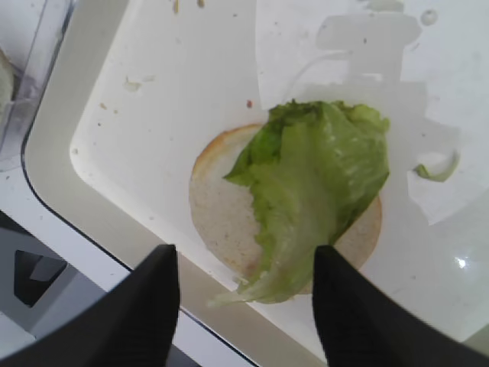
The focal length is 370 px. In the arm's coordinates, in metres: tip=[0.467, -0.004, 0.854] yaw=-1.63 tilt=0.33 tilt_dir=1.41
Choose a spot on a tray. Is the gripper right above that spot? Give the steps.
Tray: pixel (84, 165)
Going straight down, the gripper lands at: (282, 209)
Offset right in the image ≈ -0.126 m
Offset up in the image ≈ -0.001 m
Image right, in the arm's axes = (cos(yaw), sin(yaw)) = (cos(-1.63), sin(-1.63)) = (-0.059, -0.998)
Image up, in the arm's axes = (-sin(yaw), cos(yaw)) = (0.998, -0.059)
Move = offset right × image right + offset up × image up = -0.126 × (-0.059, -0.998) + (-0.001) × (0.998, -0.059) = (0.006, 0.126) m
Target = tip + move = (0.467, -0.004) + (0.006, 0.126) = (0.473, 0.122) m
Distance to move = √(0.006² + 0.126²) = 0.126 m
Lined up (within 0.02 m)? 0.126 ≥ 0.02, so no
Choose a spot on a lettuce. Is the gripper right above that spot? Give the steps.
Lettuce: pixel (316, 183)
Going straight down, the gripper lands at: (282, 209)
Offset right in the image ≈ 0.014 m
Offset up in the image ≈ 0.016 m
Image right, in the arm's axes = (cos(yaw), sin(yaw)) = (cos(-1.63), sin(-1.63)) = (-0.059, -0.998)
Image up, in the arm's axes = (-sin(yaw), cos(yaw)) = (0.998, -0.059)
Move = offset right × image right + offset up × image up = 0.014 × (-0.059, -0.998) + 0.016 × (0.998, -0.059) = (0.015, -0.015) m
Target = tip + move = (0.467, -0.004) + (0.015, -0.015) = (0.482, -0.019) m
Distance to move = √(0.015² + (-0.015)²) = 0.021 m
Lined up (within 0.02 m)? 0.021 ≥ 0.02, so no
